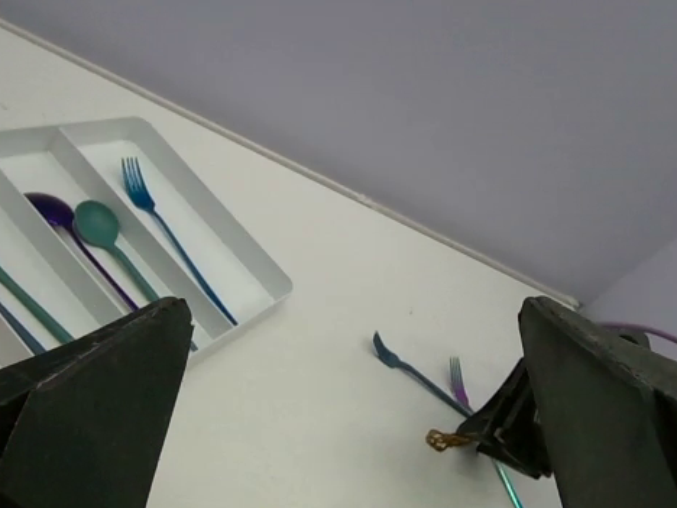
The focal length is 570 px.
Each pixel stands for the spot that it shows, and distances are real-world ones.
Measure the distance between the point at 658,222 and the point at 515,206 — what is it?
28.8 cm

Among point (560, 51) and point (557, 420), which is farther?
point (560, 51)

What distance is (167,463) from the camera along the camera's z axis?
43.3cm

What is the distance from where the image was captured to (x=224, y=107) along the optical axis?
77.8cm

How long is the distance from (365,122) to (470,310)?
0.319m

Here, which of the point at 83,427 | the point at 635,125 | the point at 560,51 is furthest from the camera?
the point at 635,125

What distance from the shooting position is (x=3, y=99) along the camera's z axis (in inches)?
22.82

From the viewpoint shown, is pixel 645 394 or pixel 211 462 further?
pixel 211 462

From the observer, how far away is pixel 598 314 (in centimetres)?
111.0

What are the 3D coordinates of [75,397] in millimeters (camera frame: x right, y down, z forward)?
(-44, 24, 97)

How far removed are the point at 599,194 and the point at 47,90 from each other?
2.684 feet

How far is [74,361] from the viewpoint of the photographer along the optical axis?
10.1cm

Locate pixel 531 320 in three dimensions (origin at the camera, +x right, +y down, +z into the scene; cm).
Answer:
(4.7, 1.6, 13.6)

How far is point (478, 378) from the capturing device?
73.9cm

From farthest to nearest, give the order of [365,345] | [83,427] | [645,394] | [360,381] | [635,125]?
[635,125]
[365,345]
[360,381]
[83,427]
[645,394]

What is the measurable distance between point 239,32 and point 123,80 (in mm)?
158

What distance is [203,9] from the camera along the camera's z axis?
0.682 meters

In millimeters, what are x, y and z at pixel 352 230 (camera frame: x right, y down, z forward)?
(20, -33, 797)

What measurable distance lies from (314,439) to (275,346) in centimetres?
10.0

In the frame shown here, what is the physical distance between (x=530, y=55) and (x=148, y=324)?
29.27 inches

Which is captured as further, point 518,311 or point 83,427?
point 518,311

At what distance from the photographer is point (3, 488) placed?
0.080 m

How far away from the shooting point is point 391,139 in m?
0.829
